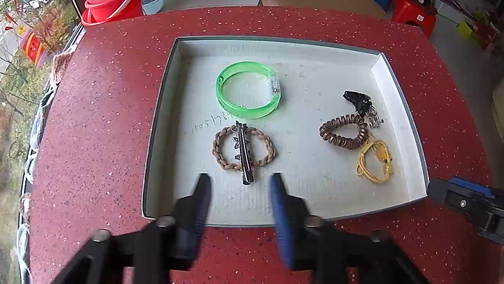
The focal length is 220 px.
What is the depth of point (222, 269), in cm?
16.9
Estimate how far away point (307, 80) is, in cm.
27.1
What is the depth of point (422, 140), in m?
0.240
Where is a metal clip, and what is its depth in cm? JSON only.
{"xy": [241, 140], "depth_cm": 21.4}
